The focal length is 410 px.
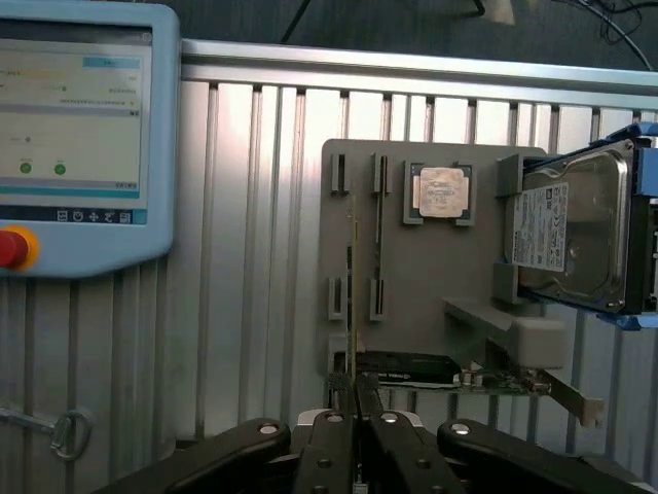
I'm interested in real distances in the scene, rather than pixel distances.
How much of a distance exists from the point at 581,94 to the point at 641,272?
0.230 metres

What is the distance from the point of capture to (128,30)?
1.084ft

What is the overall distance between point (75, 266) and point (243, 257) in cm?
13.5

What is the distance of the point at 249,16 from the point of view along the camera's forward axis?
3.920 feet

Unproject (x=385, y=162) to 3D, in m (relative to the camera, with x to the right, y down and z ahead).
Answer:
(0.048, -0.076, 0.340)

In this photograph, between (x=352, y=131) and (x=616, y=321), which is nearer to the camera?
(x=616, y=321)

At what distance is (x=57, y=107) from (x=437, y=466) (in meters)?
0.386

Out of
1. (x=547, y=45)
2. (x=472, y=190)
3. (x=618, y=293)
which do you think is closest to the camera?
(x=618, y=293)

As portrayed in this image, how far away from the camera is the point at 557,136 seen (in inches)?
14.96

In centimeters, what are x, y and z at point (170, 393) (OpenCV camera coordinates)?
(-14.6, 13.1, 37.1)

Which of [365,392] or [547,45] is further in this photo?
[547,45]

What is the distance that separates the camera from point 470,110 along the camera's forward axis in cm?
37.8

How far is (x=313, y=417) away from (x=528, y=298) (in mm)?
284

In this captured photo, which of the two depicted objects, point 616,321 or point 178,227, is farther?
point 178,227

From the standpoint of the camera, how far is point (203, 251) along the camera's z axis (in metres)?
0.369

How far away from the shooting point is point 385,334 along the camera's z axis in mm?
368

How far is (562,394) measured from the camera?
28.2cm

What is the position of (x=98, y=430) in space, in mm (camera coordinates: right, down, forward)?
(-212, 165, 370)

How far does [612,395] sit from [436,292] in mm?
205

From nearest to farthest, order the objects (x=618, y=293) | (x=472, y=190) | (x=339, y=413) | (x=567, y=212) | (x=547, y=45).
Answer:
(x=339, y=413) < (x=618, y=293) < (x=567, y=212) < (x=472, y=190) < (x=547, y=45)

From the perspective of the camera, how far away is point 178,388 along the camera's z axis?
1.219 ft

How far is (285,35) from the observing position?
1.166 meters

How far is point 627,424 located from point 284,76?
0.467m
